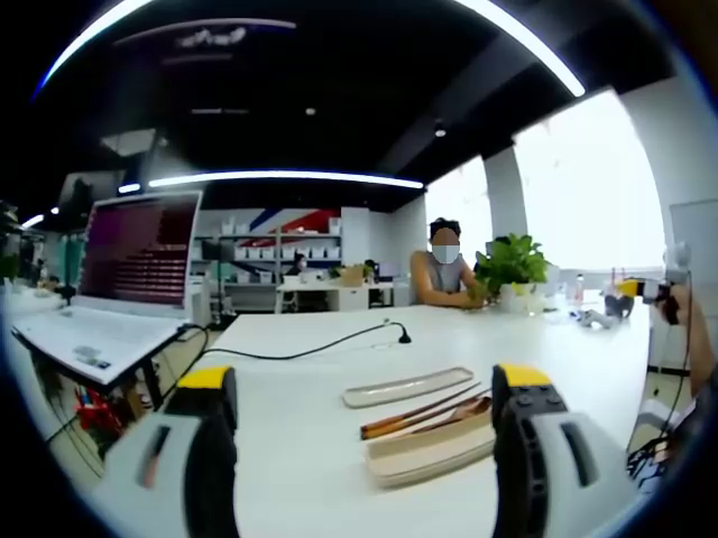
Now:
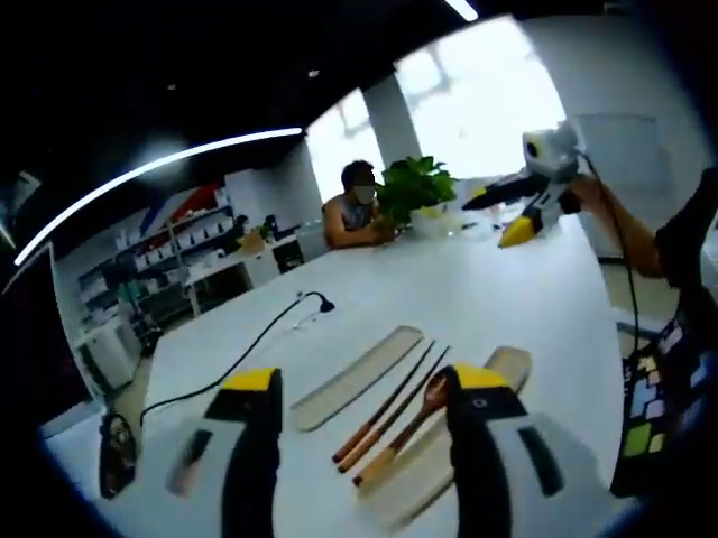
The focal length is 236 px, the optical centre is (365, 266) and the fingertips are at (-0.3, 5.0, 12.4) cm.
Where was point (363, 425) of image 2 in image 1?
[397, 415]
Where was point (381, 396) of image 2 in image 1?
[421, 403]
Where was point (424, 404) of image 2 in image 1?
[452, 415]
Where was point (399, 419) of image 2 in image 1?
[429, 420]
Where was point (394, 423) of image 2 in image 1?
[423, 421]
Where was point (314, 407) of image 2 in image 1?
[365, 395]
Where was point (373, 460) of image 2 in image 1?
[393, 437]
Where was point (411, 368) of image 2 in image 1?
[453, 394]
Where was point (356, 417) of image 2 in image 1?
[395, 410]
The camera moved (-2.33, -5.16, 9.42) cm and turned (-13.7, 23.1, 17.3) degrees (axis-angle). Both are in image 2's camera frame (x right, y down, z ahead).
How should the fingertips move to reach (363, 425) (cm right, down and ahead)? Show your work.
Same point in image 1: (397, 415)
Lens distortion: too large to triangulate
Depth by eye ≈ 22.4 cm
Right of the camera ≈ -0.3 cm
Down from the camera ≈ 18.1 cm
From the fingertips = (right, down, depth) - fingertips = (-0.3, 18.1, 22.4) - (-0.3, 5.0, 12.4) = (0.0, 13.1, 10.0) cm
Between the fingers? no
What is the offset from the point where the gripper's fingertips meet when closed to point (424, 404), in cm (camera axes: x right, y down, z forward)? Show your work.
Same point in image 1: (452, 415)
Lens distortion: significant, but it mostly cancels in the depth
Corrected for the turn = (452, 415) rotated by (13.7, -23.1, -17.3) degrees = (376, 324)
Shift in y = 324 - 404 = -80 px
Pixels from centre = 324 - 266 = 58 px
Depth = (focal length · move down - pixels from centre · move ahead) / shift = (236 · (-5.16) - 58 · 9.42) / (-80) = (-1217.76 - 546.36) / (-80) = -1764.12 / (-80) = 22.1 cm
Right of the camera ≈ 6.5 cm
Down from the camera ≈ 15.1 cm
From the fingertips = (right, down, depth) - fingertips = (6.5, 15.1, 22.1) - (-0.3, 5.0, 12.4) = (6.8, 10.1, 9.7) cm
Between the fingers? no
